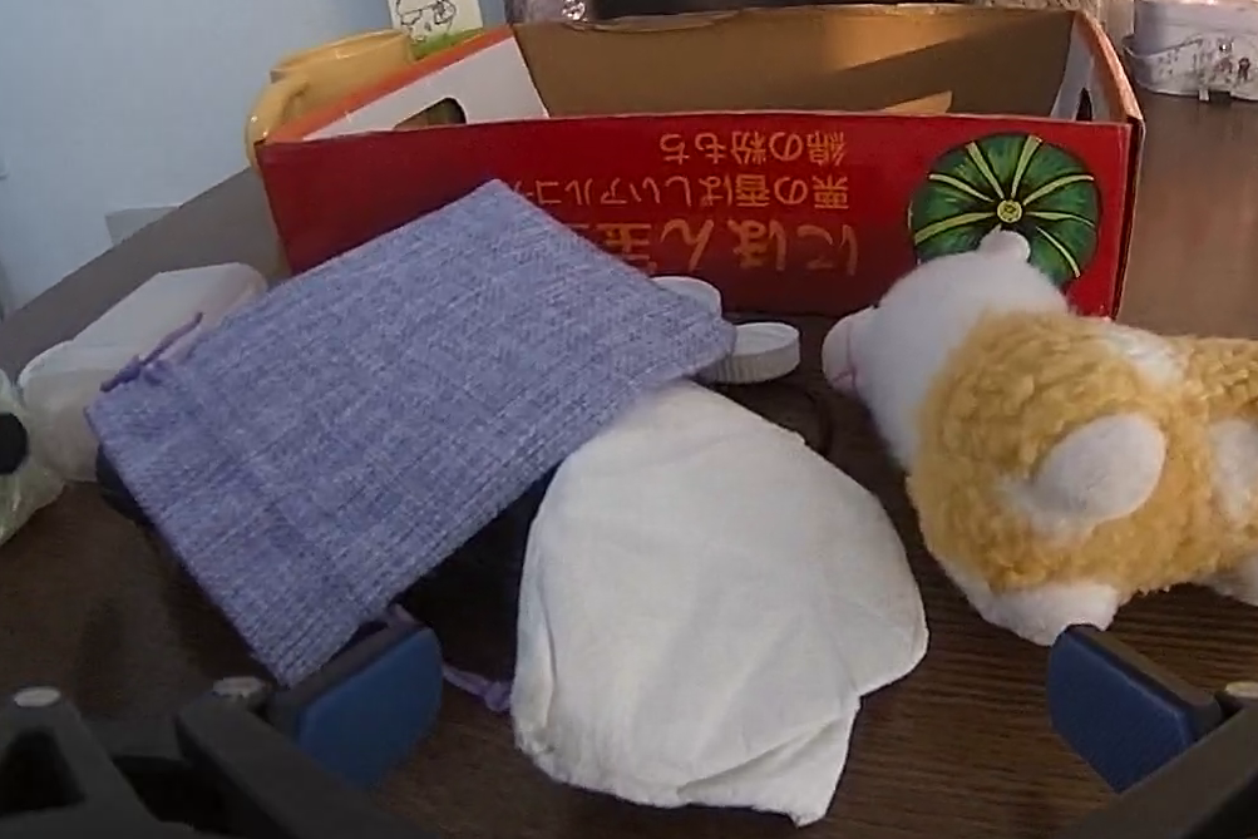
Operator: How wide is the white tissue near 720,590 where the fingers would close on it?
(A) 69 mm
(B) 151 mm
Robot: A
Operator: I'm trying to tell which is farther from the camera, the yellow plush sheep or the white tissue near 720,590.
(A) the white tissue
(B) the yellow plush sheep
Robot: A
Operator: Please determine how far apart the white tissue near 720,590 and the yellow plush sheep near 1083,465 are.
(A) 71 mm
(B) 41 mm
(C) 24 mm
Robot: A
